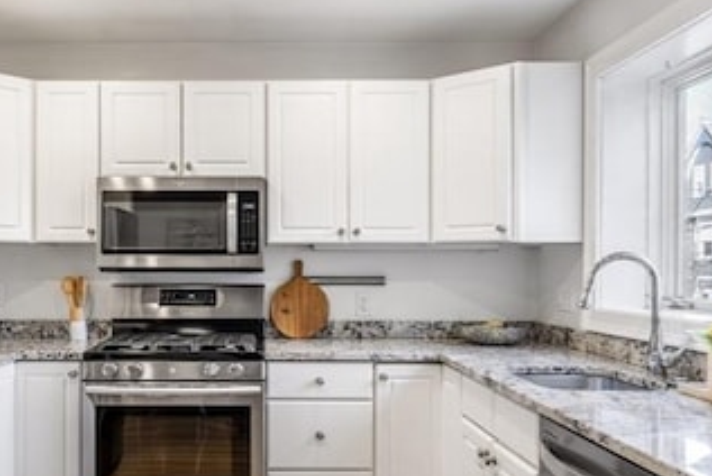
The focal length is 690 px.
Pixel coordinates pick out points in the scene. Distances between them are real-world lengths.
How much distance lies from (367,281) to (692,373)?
63.0 inches

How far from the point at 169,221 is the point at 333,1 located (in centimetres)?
120

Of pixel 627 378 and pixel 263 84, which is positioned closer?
pixel 627 378

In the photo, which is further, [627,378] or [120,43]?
[120,43]

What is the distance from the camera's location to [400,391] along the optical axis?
9.71 feet

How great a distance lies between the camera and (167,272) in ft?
11.0

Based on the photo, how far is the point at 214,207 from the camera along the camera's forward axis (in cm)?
312

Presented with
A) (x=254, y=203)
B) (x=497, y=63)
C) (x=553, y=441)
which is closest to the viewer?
(x=553, y=441)

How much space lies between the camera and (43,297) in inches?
132

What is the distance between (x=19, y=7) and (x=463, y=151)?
6.83ft

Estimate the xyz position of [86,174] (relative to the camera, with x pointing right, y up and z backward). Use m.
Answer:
(-1.29, 0.30, -3.14)

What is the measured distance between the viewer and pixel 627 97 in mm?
3006

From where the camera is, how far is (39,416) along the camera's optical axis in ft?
9.11

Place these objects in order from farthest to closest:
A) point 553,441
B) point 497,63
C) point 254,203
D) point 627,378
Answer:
point 497,63, point 254,203, point 627,378, point 553,441

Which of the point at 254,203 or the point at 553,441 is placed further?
the point at 254,203

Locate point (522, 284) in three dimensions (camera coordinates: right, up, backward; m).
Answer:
(0.83, -0.24, -3.68)

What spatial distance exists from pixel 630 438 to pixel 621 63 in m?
1.77

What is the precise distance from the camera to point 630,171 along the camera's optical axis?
301cm

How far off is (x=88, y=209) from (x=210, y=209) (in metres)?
0.60

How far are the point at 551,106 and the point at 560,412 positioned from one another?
171 centimetres

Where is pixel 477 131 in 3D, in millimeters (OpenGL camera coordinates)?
(522, 473, -3211)

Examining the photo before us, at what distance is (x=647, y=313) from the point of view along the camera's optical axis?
8.97 ft

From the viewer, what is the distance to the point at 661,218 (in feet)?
9.65
